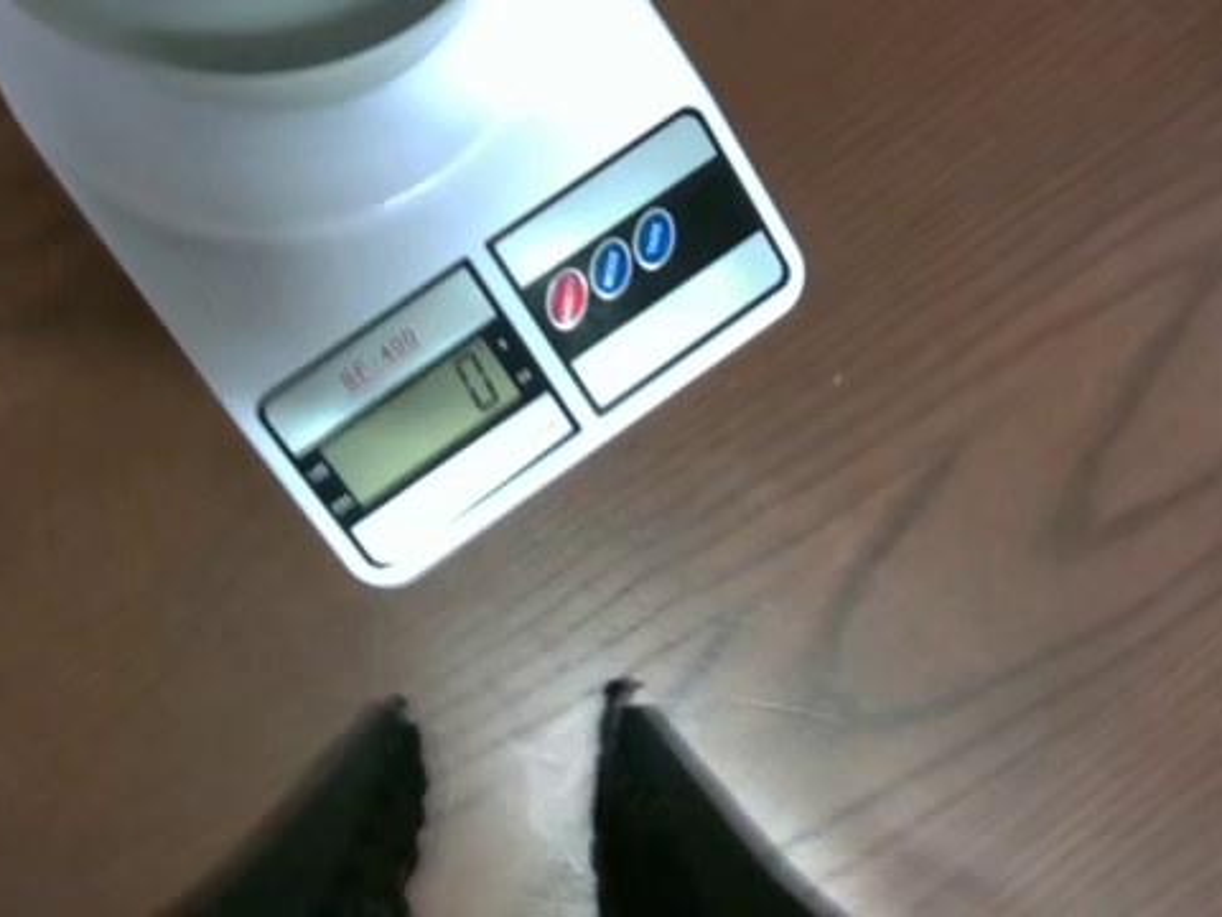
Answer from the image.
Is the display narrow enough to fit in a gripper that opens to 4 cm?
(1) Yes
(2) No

1

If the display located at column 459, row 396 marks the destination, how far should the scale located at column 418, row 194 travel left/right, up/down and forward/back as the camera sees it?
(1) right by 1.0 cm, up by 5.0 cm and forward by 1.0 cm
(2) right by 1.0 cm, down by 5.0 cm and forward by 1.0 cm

2

